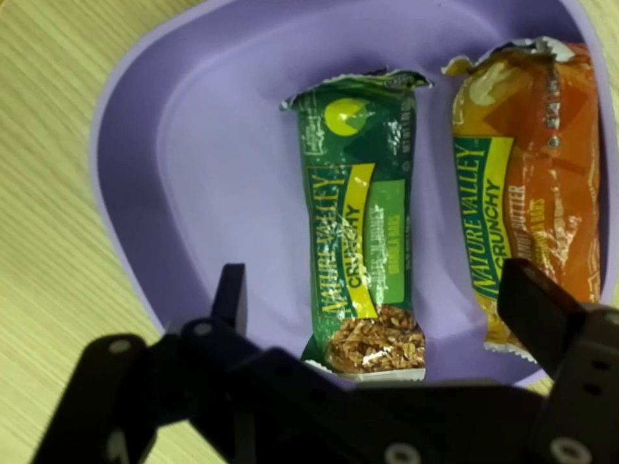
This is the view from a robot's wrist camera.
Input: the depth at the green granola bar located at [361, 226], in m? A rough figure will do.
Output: 0.18 metres.
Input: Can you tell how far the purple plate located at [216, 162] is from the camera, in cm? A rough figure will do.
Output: 20 centimetres.
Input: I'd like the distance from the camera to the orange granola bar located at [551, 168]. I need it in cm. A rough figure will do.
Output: 15 centimetres.
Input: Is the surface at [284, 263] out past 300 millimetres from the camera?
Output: No.
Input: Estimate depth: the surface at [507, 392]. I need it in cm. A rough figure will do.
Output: 9 centimetres.
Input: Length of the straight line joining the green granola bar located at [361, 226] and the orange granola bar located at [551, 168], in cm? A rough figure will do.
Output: 7 centimetres.
